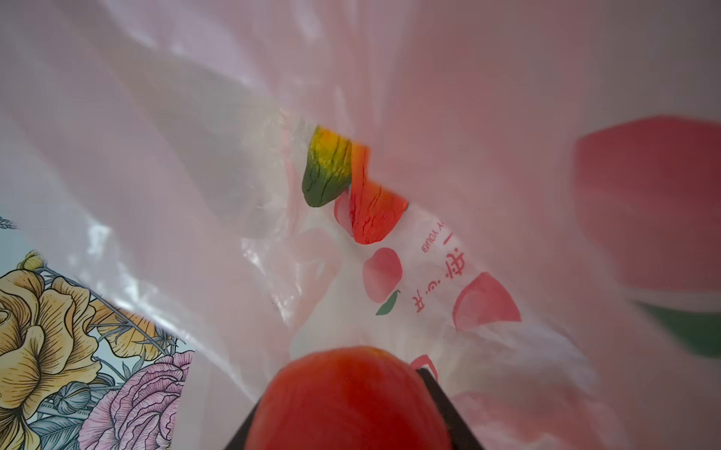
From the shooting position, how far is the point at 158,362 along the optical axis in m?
0.541

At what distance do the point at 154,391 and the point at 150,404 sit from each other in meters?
0.022

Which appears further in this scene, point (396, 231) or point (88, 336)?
point (88, 336)

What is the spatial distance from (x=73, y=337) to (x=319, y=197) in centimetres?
61.4

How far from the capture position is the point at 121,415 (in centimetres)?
50.3

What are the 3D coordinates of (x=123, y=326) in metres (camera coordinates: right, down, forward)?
(-0.477, 0.170, 0.523)

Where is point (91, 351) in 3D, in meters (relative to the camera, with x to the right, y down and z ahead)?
(-0.517, 0.206, 0.496)

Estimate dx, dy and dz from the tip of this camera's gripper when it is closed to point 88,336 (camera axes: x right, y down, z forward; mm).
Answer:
(-522, 130, 403)

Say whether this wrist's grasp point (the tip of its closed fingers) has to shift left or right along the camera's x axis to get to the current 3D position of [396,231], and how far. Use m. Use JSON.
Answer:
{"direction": "right", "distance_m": 0.039}

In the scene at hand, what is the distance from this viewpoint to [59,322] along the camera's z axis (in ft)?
1.578

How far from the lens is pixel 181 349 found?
22.11 inches

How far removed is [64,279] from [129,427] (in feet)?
0.993

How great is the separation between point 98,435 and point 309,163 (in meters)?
0.674

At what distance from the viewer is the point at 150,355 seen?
0.537 m

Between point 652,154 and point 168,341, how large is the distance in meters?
0.733

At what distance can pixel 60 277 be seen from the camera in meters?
0.492

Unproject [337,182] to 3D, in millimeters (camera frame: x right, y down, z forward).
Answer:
(-14, -45, 217)

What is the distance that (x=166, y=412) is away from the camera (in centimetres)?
53.5

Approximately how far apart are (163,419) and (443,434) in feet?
2.313

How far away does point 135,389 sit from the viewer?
51.8 cm

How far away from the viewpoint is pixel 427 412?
2.50 inches
